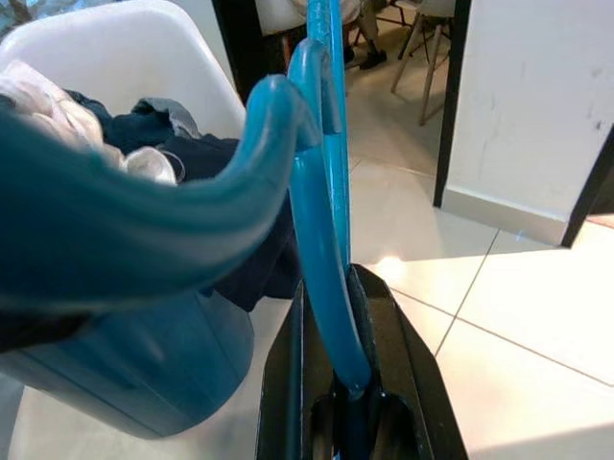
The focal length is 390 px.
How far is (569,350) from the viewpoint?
2.769 ft

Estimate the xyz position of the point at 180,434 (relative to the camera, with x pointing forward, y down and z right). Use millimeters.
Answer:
(501, 272, -161)

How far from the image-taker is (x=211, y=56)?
0.512m

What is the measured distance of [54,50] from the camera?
504 mm

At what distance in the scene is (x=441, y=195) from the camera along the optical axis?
3.660 ft

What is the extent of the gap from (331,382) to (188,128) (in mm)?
353

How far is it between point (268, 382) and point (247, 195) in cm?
3.6

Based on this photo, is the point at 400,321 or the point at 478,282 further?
the point at 478,282

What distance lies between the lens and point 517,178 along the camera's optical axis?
968 millimetres

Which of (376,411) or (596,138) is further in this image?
(596,138)

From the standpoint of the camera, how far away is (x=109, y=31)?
0.499 meters

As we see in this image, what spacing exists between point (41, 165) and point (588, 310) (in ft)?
3.633

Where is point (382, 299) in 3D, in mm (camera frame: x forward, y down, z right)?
(82, 16, 16)

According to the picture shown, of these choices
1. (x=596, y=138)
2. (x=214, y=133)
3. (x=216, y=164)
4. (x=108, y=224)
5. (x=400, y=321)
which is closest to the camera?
(x=108, y=224)

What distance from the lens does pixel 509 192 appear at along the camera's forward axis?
39.28 inches

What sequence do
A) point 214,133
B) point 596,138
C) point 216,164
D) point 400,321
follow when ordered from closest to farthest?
point 400,321 < point 216,164 < point 214,133 < point 596,138

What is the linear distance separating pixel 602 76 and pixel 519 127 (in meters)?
0.173

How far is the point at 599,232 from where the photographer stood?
102.4 cm

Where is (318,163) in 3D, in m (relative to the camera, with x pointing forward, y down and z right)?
(0.062, -0.010, 0.002)

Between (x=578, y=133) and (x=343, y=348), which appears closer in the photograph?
(x=343, y=348)

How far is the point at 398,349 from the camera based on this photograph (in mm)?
72

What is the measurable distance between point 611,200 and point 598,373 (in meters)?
0.465
